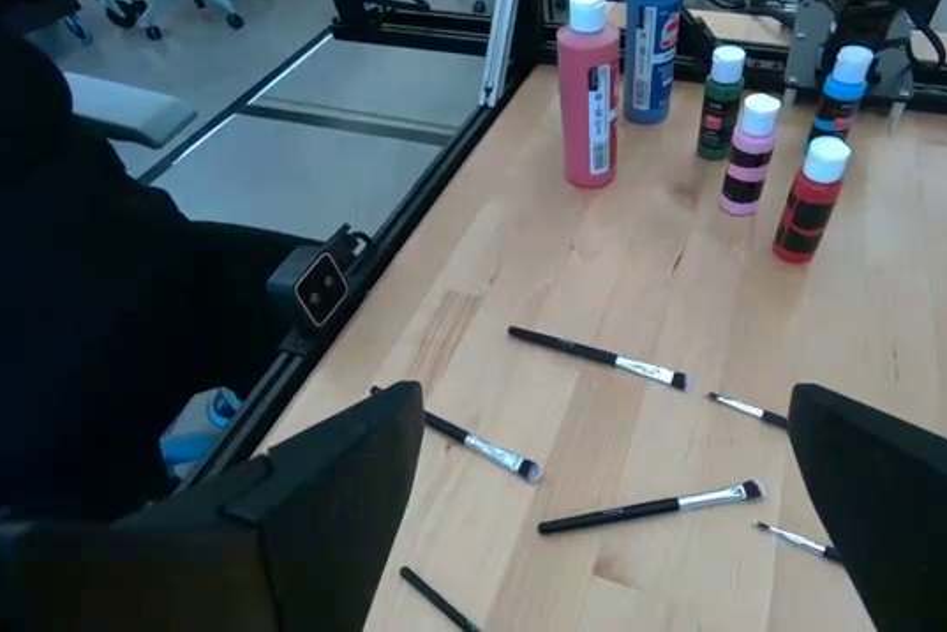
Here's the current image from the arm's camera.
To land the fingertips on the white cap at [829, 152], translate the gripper 177 mm right, 19 mm up and 313 mm forward.
